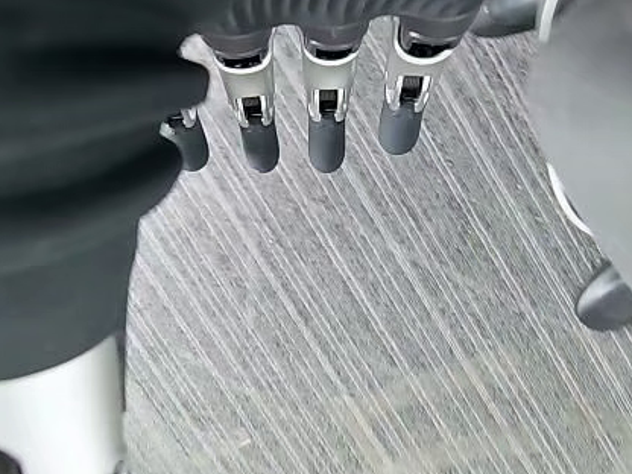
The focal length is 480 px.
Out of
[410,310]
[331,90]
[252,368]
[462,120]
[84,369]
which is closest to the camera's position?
[84,369]

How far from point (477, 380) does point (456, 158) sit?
1.124ft

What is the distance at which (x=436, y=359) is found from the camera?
75.2 cm

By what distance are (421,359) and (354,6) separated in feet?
2.395

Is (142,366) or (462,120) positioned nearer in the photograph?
(462,120)

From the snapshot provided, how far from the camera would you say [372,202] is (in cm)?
69.4

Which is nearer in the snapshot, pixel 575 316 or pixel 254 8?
pixel 254 8

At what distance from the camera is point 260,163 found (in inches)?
7.79

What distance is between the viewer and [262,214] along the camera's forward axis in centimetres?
75.8

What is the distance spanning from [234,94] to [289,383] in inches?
30.62

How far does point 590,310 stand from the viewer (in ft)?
2.126

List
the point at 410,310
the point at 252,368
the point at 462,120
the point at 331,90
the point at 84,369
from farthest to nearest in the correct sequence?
the point at 252,368 → the point at 410,310 → the point at 462,120 → the point at 331,90 → the point at 84,369

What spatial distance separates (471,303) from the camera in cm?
70.2

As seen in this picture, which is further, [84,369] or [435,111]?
[435,111]

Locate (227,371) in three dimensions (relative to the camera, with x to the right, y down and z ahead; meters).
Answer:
(-0.170, 0.255, 0.914)

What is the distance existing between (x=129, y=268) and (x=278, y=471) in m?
1.007

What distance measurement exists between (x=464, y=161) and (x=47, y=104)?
0.634m

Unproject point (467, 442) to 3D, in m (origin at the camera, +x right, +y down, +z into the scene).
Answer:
(0.239, 0.327, 0.788)

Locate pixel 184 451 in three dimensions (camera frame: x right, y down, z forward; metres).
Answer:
(-0.286, 0.466, 1.052)

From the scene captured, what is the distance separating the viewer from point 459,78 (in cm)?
59.8

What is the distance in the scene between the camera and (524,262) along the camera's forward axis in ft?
2.153

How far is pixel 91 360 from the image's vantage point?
6.3 cm

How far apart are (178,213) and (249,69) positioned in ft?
2.314
